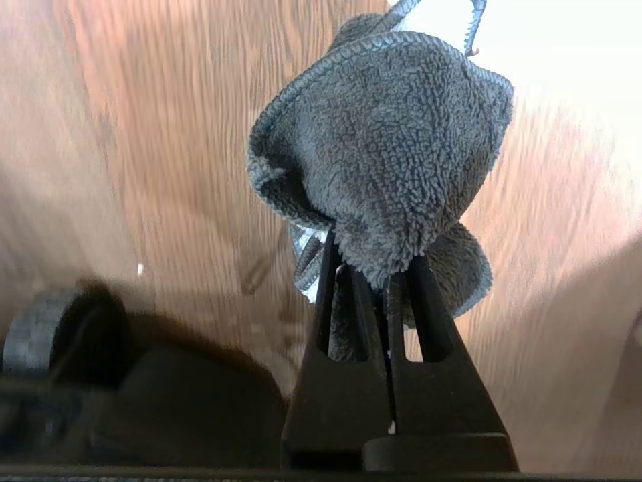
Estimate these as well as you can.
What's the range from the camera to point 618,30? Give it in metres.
About 0.338 meters.
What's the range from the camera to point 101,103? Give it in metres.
About 0.412 meters.
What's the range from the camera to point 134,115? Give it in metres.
About 0.417 meters.
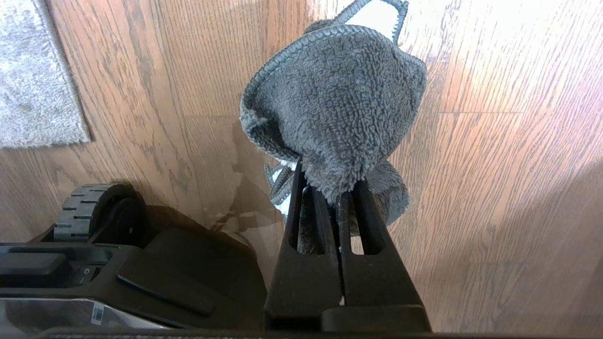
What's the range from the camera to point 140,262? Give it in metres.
About 0.344 meters.
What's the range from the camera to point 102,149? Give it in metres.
About 0.487 meters.
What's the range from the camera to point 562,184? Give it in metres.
About 0.496 meters.
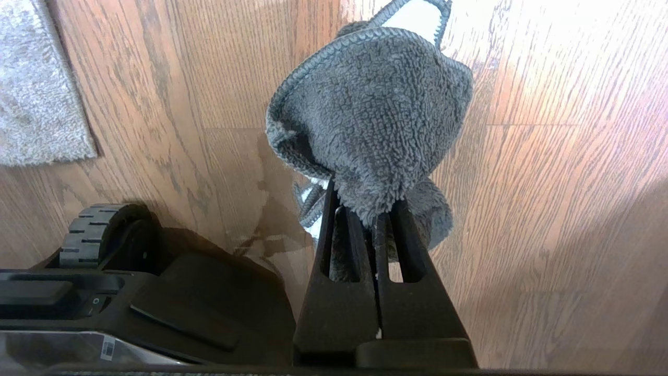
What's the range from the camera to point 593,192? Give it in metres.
About 0.490 meters.
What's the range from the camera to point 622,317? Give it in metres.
About 0.609 meters.
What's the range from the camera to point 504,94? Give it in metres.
About 0.431 meters.
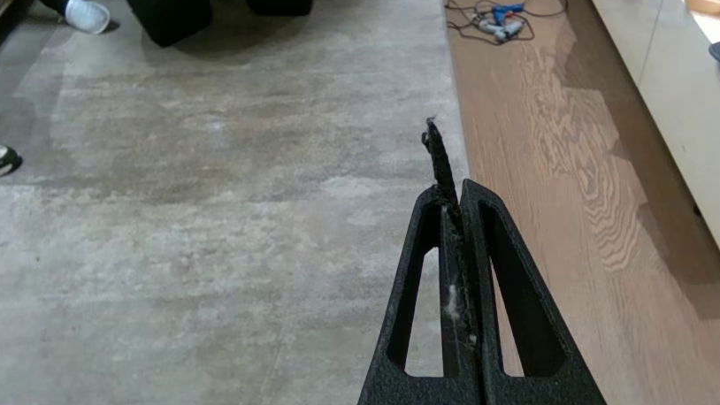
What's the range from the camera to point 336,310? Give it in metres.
About 1.227 meters.
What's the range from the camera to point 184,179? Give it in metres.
About 1.562 meters.
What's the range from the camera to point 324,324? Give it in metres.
About 1.211 meters.
